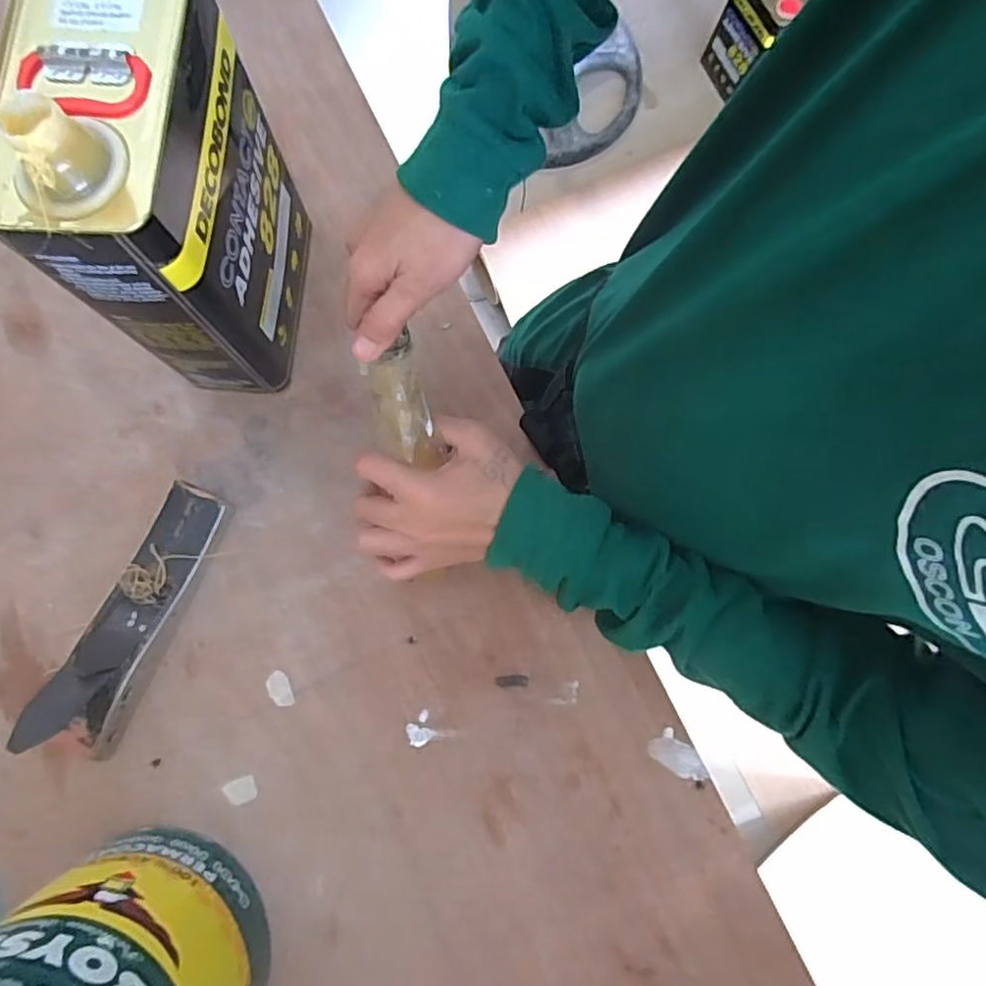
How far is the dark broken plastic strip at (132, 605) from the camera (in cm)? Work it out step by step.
Edges: (198, 488), (20, 754)
Physical size ~ 22.8 cm
Size in the image = sqrt((198 - 20)**2 + (754 - 488)**2) = 320 px
Focal length ~ 630 px
Distance from the camera = focal length * physical size / size in the image = 630 * 22.8 / 320 = 44.9 cm
